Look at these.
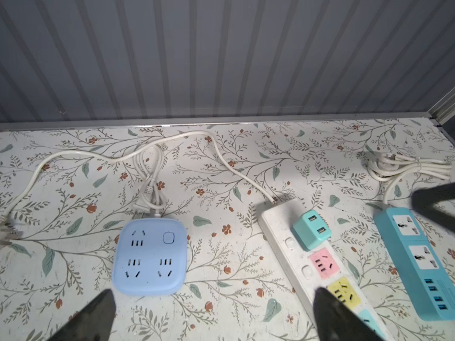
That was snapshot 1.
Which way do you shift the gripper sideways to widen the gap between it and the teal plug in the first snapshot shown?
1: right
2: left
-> 2: left
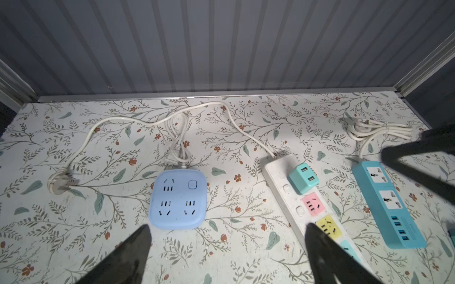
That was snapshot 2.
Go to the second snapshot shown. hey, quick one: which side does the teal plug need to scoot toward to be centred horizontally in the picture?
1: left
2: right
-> 1: left
